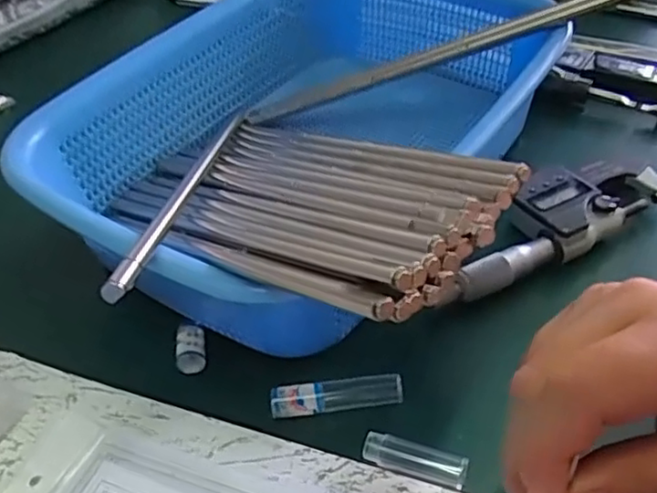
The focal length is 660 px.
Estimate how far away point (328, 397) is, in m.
0.289
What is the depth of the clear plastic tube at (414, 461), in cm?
27.2
